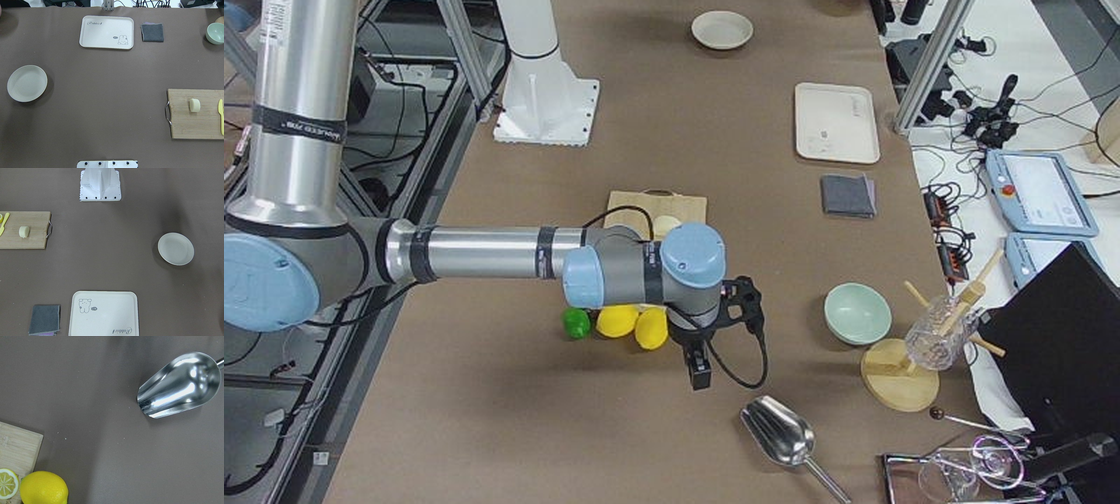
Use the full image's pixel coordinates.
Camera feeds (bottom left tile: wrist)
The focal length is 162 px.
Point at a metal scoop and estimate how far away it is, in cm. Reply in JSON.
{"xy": [178, 385], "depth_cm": 30.5}
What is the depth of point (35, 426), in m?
0.331
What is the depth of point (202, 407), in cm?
32.9
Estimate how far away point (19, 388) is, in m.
0.332
